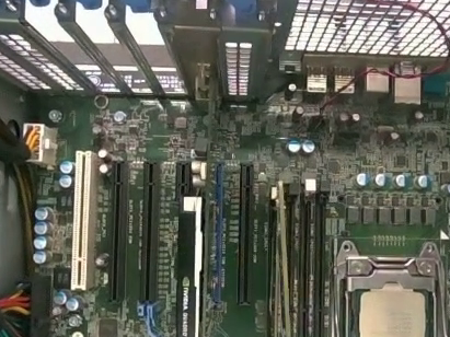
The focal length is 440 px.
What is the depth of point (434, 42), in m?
0.237
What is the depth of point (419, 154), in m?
0.294
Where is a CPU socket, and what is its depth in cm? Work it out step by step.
Location: (388, 301)
Edges: (332, 318), (444, 319)
Apparent size = √((444 − 332)² + (319 − 318)²) = 112 px
True size ≈ 7.5 cm
Distance = focal length × true size ÷ apparent size = 440 × 7.5 ÷ 112 = 29.5 cm
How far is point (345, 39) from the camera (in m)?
0.237
